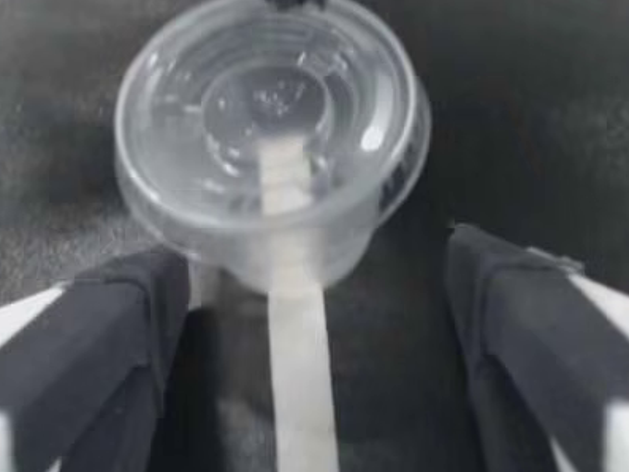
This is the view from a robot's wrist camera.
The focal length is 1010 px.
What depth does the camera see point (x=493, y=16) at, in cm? 18.2
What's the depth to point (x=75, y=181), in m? 0.167
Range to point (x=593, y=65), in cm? 17.4
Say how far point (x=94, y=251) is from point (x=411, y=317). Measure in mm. 51
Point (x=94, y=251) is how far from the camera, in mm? 158
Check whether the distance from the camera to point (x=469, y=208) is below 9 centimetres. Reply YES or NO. NO.
